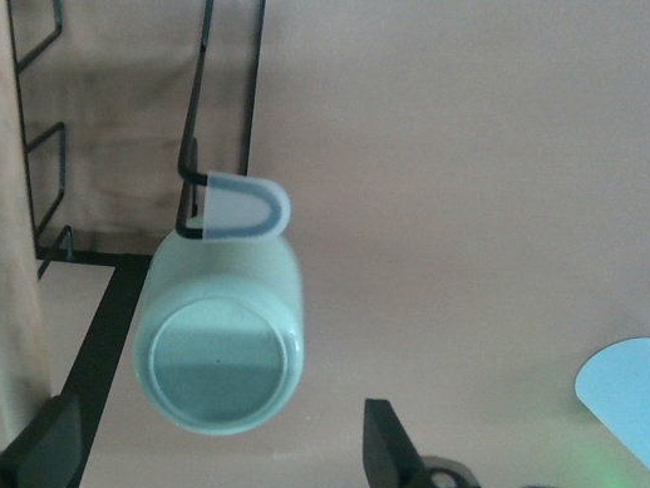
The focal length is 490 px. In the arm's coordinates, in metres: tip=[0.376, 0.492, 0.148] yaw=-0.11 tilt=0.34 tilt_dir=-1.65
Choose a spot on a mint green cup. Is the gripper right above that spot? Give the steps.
Mint green cup: pixel (220, 338)
Where the gripper would land: (227, 373)
Gap right in the picture ≈ -0.003 m
Gap up in the picture ≈ 0.015 m
Picture right, in the arm's axes = (cos(yaw), sin(yaw)) = (cos(-0.11), sin(-0.11)) = (0.994, -0.110)
Picture up, in the arm's axes = (-sin(yaw), cos(yaw)) = (0.110, 0.994)
Move = gap right × picture right + gap up × picture up = -0.003 × (0.994, -0.110) + 0.015 × (0.110, 0.994) = (-0.001, 0.015) m
Target = tip + move = (0.376, 0.492) + (-0.001, 0.015) = (0.375, 0.507) m
Length of the move = √((-0.001)² + 0.015²) = 0.015 m
Lined up (within 0.02 m)? 0.015 < 0.02, so yes
